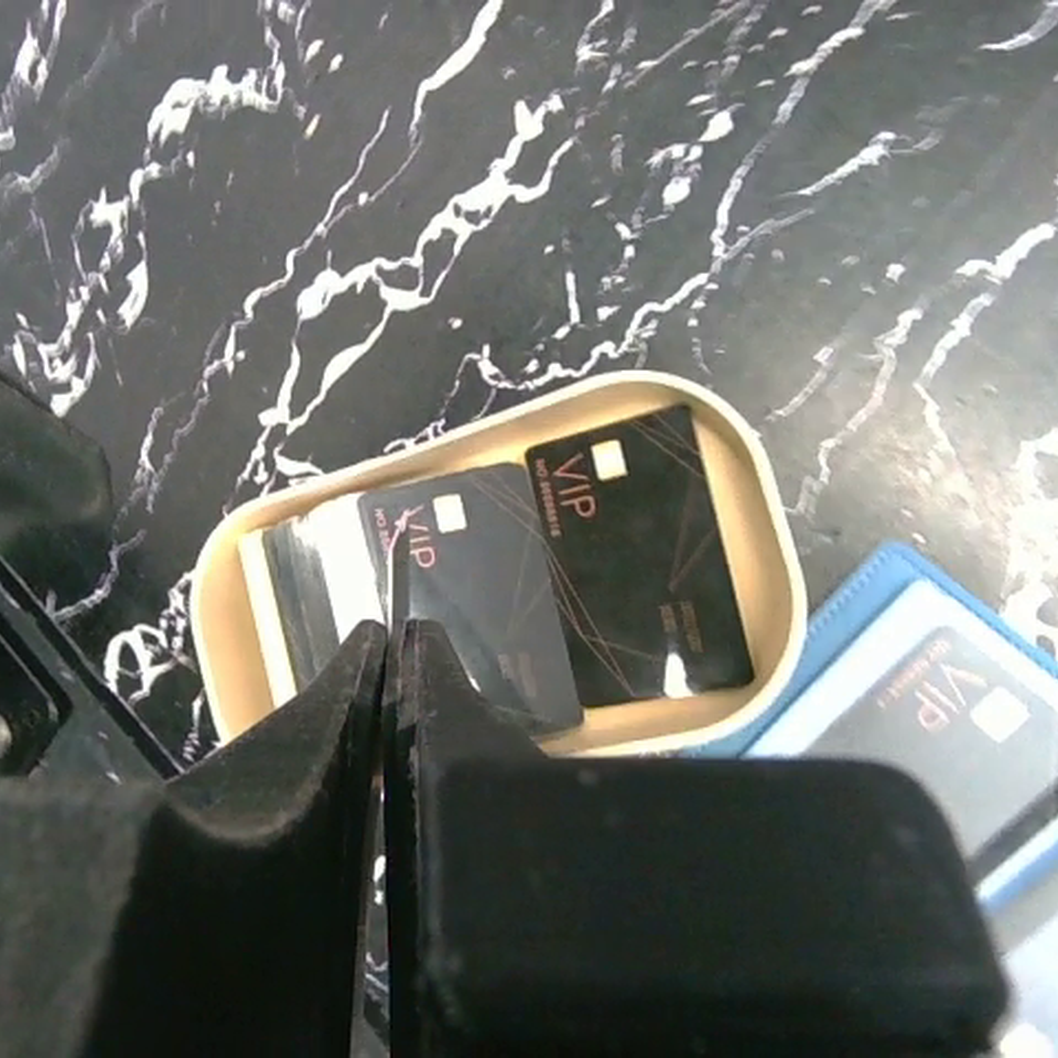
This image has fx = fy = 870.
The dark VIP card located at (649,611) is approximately 2 inches in width.
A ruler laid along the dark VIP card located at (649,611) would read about 3 inches.
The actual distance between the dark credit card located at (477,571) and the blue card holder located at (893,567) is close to 5 inches.
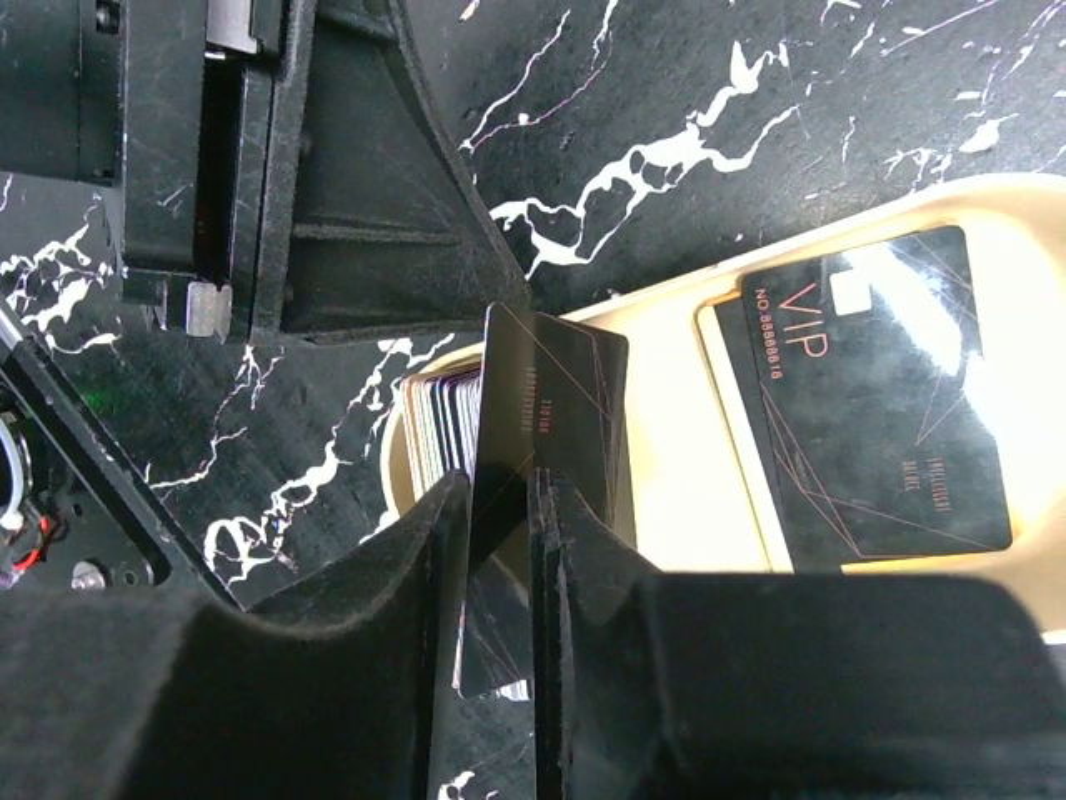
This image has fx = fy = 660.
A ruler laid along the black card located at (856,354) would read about 3 inches.
